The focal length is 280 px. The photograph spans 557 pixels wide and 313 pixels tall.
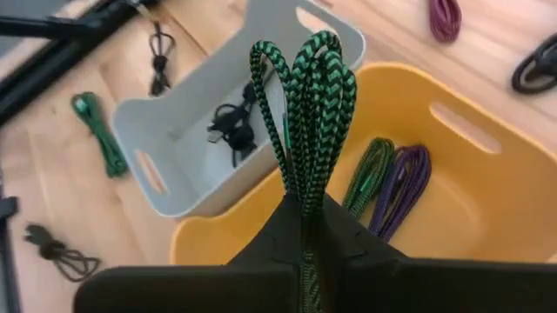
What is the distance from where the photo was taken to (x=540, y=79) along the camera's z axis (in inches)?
8.81

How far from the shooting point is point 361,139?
243 mm

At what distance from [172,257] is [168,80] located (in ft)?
0.846

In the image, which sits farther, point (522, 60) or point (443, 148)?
point (522, 60)

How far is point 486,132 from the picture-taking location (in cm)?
16.2

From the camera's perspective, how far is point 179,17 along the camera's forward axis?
40.7 cm

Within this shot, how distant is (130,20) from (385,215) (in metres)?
0.469

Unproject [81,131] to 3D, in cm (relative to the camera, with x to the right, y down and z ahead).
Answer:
(-26.3, -3.6, 37.7)

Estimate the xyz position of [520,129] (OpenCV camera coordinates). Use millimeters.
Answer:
(191, -23, 219)

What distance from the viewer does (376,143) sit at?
0.758 feet

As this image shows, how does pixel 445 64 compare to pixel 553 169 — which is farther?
pixel 445 64

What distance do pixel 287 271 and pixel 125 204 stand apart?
321 millimetres

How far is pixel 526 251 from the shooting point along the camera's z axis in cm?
14.0

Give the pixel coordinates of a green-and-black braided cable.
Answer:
(305, 96)

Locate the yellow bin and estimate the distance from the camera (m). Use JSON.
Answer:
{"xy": [461, 209], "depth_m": 0.204}

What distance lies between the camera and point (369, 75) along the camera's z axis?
192mm

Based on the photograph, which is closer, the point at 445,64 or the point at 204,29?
the point at 445,64

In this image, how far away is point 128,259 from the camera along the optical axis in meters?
0.280

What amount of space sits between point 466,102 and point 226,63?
0.215 metres
